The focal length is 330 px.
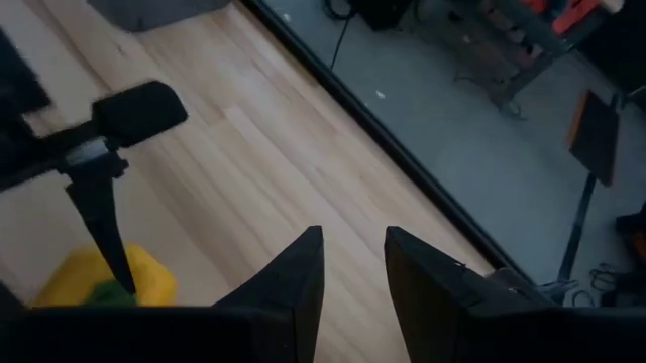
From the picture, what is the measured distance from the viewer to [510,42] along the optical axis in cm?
261.1

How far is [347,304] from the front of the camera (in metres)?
0.33

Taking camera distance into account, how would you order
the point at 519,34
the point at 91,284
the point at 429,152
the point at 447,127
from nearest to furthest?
the point at 91,284, the point at 429,152, the point at 447,127, the point at 519,34

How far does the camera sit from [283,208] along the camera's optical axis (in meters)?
0.35

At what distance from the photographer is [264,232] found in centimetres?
33.3

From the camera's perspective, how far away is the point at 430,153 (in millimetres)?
1832

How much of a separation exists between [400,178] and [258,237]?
21.6cm

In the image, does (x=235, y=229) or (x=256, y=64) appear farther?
(x=256, y=64)

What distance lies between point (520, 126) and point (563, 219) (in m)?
0.73

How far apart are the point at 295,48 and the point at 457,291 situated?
470mm

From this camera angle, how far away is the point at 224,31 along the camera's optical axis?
447 mm

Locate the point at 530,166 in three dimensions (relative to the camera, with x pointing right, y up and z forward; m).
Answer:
(1.369, 0.110, 2.198)

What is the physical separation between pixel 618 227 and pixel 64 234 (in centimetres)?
301.5

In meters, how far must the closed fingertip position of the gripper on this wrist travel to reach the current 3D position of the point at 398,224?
0.31

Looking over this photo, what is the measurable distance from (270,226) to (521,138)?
8.130 feet

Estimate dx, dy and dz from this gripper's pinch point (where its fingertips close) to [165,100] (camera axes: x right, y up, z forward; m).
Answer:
(-0.095, 0.062, 0.061)

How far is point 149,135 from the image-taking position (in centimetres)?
16.7

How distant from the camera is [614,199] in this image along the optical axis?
96.54 inches

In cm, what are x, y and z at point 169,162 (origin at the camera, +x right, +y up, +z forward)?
(-15.7, 2.0, 32.7)

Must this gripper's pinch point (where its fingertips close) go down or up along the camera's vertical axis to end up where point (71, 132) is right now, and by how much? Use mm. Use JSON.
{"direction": "up", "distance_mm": 44}

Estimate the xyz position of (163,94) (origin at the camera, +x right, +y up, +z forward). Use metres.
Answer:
(-0.085, 0.046, 0.169)

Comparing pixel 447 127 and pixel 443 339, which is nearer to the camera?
pixel 443 339

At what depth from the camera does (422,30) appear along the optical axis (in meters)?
2.47

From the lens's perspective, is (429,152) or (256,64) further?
(429,152)

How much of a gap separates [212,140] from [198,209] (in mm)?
83

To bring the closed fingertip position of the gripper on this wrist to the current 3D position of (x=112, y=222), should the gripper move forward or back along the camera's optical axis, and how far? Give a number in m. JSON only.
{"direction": "forward", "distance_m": 0.062}

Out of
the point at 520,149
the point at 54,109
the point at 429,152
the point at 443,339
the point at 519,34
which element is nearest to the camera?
the point at 443,339
